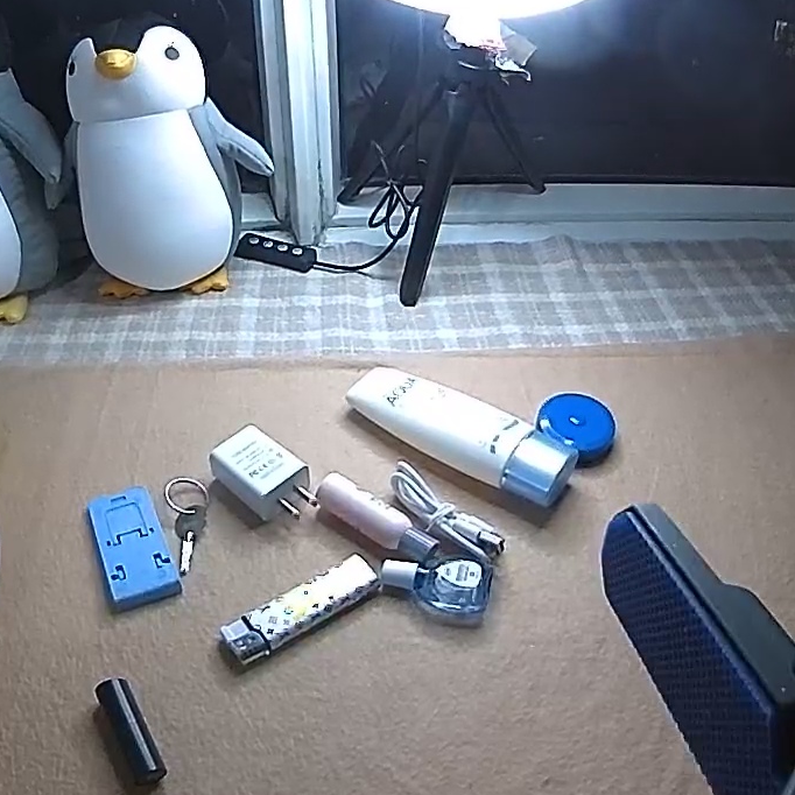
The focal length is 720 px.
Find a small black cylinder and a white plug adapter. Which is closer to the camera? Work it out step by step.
Small black cylinder: at (131, 732), depth ≈ 27.3 cm
White plug adapter: at (254, 473), depth ≈ 38.9 cm
Compare the depths: 27.3 < 38.9
Answer: small black cylinder
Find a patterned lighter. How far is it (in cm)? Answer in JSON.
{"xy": [298, 612], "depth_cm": 32.9}
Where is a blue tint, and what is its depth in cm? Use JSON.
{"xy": [456, 590], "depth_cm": 32.7}
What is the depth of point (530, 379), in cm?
46.7
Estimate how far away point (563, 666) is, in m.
0.300
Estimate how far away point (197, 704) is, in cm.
29.9
